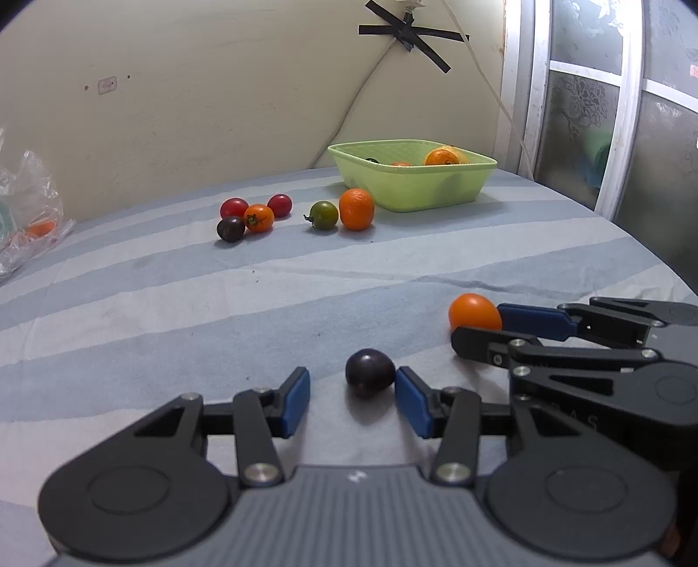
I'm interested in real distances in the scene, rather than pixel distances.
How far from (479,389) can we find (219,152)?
0.490 meters

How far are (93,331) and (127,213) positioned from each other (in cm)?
30.0

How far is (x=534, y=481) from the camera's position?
0.052 metres

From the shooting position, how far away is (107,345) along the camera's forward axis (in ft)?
0.565

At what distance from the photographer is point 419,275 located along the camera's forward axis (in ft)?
0.782

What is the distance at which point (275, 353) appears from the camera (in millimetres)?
177

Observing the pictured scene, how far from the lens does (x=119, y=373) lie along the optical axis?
6.13 inches

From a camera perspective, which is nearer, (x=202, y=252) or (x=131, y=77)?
(x=202, y=252)

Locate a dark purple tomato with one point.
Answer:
(369, 378)

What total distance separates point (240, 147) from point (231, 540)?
527mm

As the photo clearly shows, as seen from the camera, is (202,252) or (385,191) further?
(385,191)

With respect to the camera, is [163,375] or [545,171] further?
[545,171]

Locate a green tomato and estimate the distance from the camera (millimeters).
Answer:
(324, 215), 285 millimeters

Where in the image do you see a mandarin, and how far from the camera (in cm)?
(357, 208), 27.5 cm

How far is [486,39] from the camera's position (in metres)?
0.464

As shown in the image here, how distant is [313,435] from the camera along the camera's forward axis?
140 millimetres

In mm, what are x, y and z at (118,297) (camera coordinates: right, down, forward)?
(-196, -3, 212)

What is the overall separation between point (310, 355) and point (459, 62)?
623mm

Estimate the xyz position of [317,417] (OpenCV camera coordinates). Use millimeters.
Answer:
(-19, 56, 148)

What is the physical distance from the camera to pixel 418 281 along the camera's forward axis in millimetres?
232
